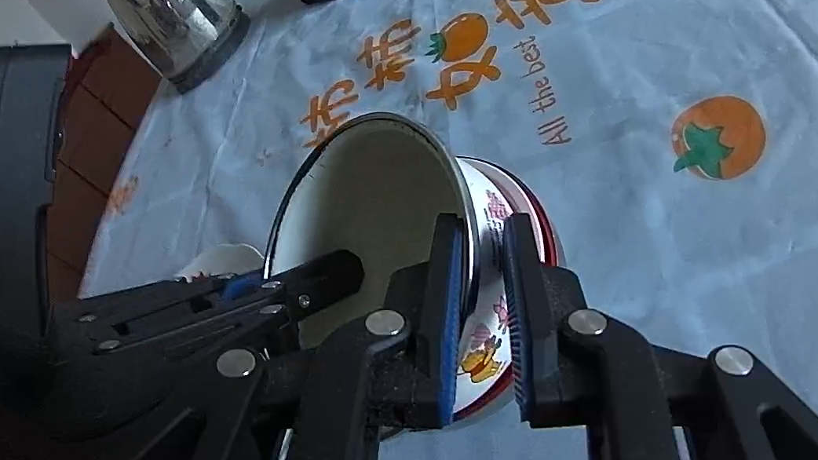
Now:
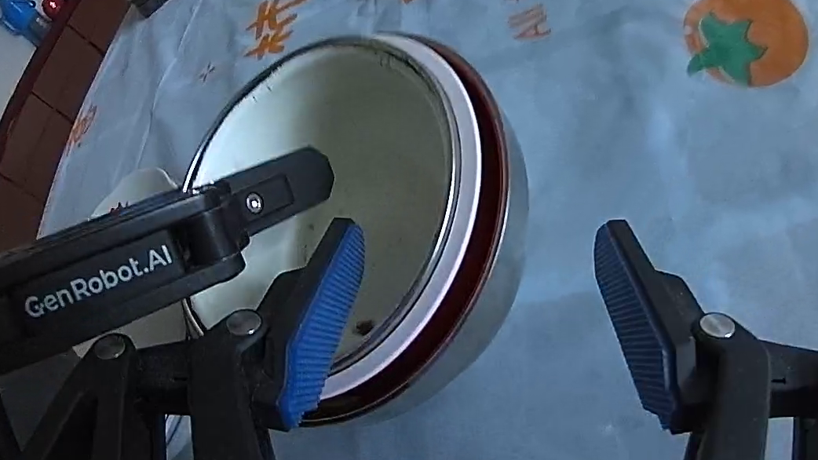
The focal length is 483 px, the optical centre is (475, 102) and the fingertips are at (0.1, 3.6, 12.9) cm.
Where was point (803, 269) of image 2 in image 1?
[755, 306]
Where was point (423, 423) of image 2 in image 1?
[490, 432]
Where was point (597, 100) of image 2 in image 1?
[609, 191]
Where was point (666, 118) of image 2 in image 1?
[659, 204]
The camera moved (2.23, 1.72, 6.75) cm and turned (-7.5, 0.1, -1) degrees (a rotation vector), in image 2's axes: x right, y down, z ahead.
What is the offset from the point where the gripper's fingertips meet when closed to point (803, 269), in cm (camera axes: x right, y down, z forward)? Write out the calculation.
In image 1: (755, 306)
Lens distortion: noticeable, but triangulation still works here
With the camera's turn undone = (755, 306) rotated by (7.5, -0.1, 1) degrees = (738, 239)
Parallax in x = 738 - 803 = -65 px
Pixels from centre = 738 - 475 = 263 px
Depth = (focal length * move right - pixels from centre * move ahead) / parallax = (483 * 2.23 - 263 * 6.75) / (-65) = (1077.09 - 1775.25) / (-65) = -698.16 / (-65) = 10.7 cm
Right of the camera ≈ 9.2 cm
Down from the camera ≈ 4.7 cm
From the fingertips = (right, down, depth) - fingertips = (9.2, 4.7, 10.7) - (0.1, 3.6, 12.9) = (9.1, 1.1, -2.2) cm
Between the fingers? no
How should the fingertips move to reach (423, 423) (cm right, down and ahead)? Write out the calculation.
In image 1: (490, 432)
Lens distortion: too large to triangulate
Estimated depth ≈ 14.1 cm
Right of the camera ≈ -1.8 cm
Down from the camera ≈ 11.2 cm
From the fingertips = (right, down, depth) - fingertips = (-1.8, 11.2, 14.1) - (0.1, 3.6, 12.9) = (-1.9, 7.6, 1.2) cm
Between the fingers? no
